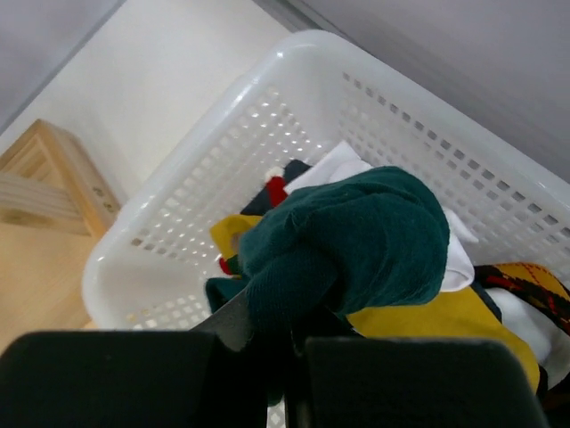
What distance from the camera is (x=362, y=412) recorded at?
0.097ft

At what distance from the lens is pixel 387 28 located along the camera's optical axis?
0.301 metres

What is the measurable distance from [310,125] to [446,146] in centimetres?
12.1

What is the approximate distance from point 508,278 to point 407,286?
14.6 centimetres

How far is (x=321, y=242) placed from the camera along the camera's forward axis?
4.02 inches

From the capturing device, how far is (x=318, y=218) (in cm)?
10.4

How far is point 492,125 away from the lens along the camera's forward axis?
0.290m

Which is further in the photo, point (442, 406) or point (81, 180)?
point (81, 180)

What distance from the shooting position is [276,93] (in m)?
0.264

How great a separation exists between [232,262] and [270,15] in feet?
0.916

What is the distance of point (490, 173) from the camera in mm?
213

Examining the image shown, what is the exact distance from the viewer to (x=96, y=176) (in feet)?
1.273

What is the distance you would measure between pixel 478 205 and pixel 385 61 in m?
0.183

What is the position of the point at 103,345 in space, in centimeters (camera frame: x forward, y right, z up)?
(3.3, -1.7, -1.2)

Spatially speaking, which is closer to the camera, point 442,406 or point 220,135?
point 442,406

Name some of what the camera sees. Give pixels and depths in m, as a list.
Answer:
- dark teal sock (356,250): 0.105 m

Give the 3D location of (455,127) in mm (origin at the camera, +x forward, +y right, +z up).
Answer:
(207, 102, 54)

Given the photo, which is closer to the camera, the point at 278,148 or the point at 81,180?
the point at 278,148
